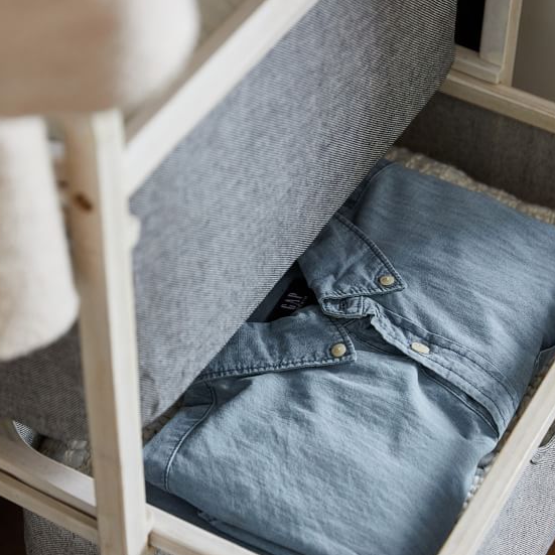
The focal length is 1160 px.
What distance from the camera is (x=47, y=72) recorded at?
0.39 metres

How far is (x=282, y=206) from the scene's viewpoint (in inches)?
30.4

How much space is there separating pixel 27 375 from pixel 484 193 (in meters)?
0.56

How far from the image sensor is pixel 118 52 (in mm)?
385

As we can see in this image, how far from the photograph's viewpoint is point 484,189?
3.72 feet

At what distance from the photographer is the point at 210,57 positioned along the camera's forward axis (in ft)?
2.13

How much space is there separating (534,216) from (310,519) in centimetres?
43

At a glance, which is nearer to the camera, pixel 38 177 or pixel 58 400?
pixel 38 177

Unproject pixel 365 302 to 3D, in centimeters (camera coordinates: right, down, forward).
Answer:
(7, 2, 96)

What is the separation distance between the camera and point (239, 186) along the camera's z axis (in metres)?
0.70

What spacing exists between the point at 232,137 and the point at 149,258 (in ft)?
0.30

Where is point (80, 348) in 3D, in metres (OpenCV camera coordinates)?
(-0.11, 0.04, 0.65)

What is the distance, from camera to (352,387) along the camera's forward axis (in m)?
0.90

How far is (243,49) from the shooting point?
0.65 metres

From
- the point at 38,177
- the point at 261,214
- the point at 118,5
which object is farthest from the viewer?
the point at 261,214

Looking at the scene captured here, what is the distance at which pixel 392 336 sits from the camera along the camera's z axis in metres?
0.94

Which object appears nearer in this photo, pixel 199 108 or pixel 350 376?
pixel 199 108

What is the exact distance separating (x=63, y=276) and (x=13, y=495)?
0.38m

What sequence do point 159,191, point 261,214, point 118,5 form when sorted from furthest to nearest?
point 261,214, point 159,191, point 118,5

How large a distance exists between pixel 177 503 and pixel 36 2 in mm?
580

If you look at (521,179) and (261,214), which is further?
(521,179)

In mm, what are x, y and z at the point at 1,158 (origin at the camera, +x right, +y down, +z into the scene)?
(-105, -45, 440)

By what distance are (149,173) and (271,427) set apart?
326 millimetres
